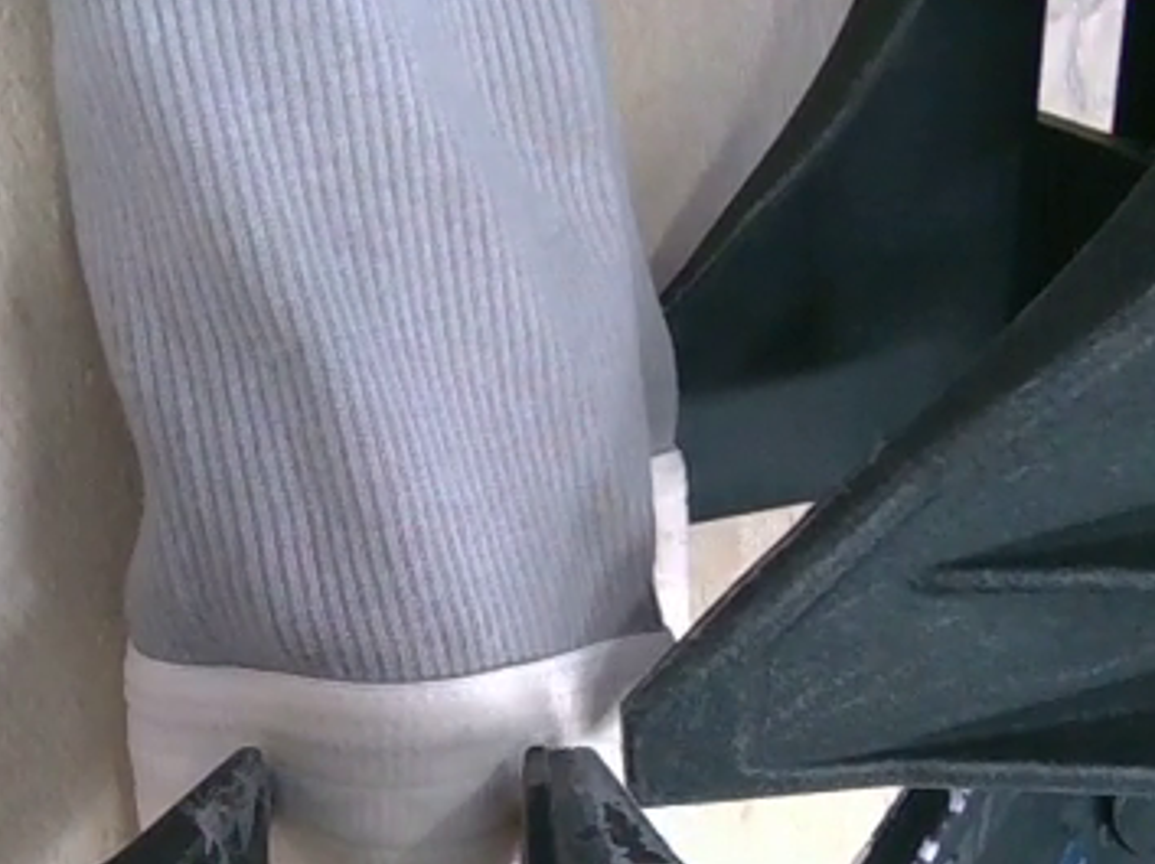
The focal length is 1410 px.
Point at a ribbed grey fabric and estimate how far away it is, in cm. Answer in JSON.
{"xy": [386, 337], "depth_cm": 13.8}
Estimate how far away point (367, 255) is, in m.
0.14
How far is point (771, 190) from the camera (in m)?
0.18
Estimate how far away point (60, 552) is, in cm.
15.3
